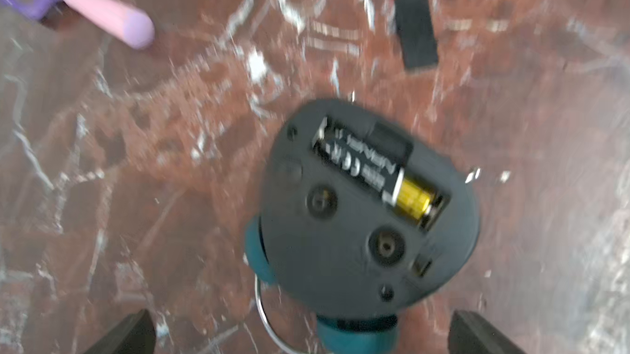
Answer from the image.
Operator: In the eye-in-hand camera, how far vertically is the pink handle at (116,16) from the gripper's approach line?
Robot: 7 cm up
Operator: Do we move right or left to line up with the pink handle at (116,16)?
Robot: left
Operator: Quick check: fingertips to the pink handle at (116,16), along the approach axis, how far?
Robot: ~19 cm
